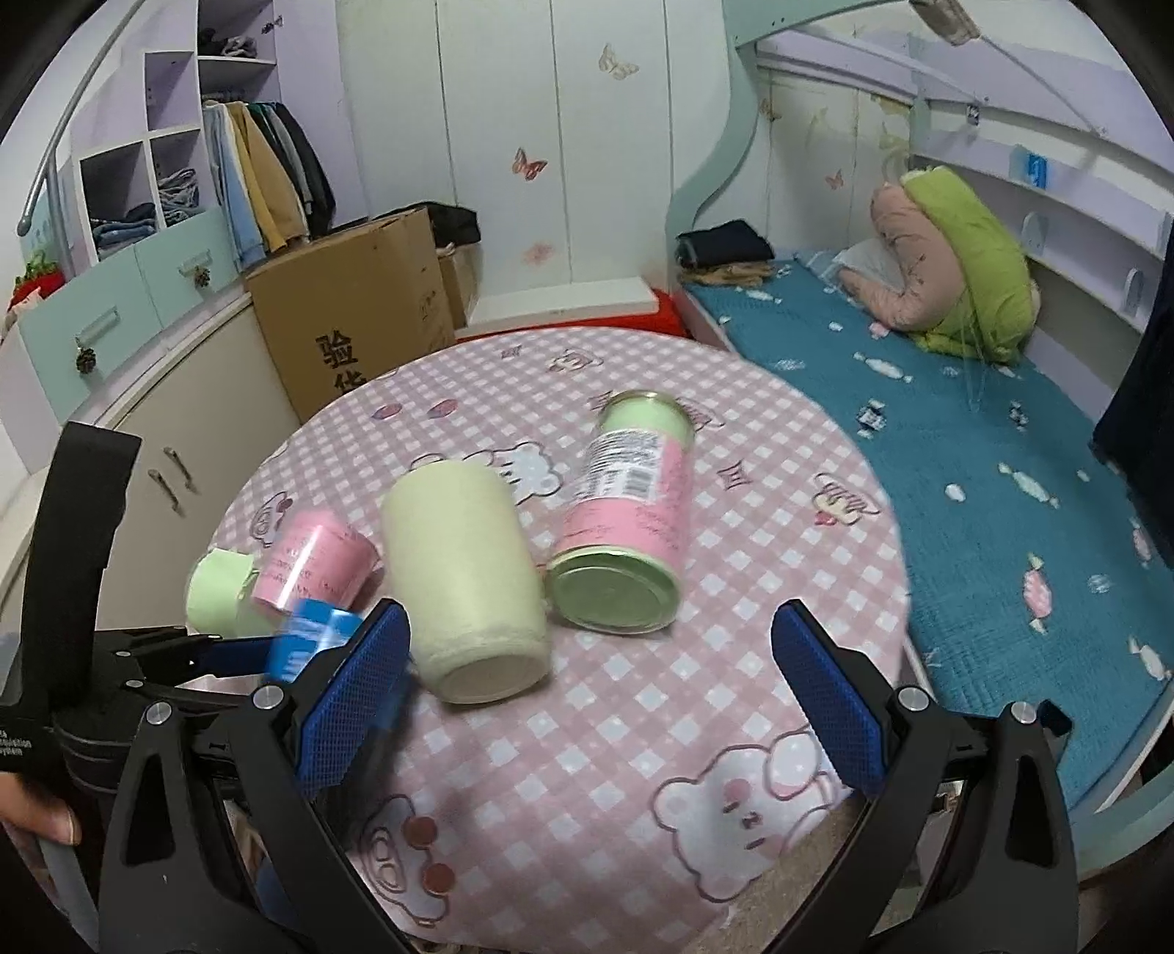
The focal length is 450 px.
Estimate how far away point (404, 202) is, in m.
1.345
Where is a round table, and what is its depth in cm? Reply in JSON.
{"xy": [771, 514], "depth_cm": 28.0}
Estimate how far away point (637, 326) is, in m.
1.413
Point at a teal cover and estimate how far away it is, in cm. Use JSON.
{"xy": [954, 456], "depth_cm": 69.2}
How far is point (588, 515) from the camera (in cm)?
20.8
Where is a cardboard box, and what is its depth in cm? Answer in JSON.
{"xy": [353, 323], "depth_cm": 95.4}
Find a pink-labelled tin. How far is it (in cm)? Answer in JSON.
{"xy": [624, 522], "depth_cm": 19.9}
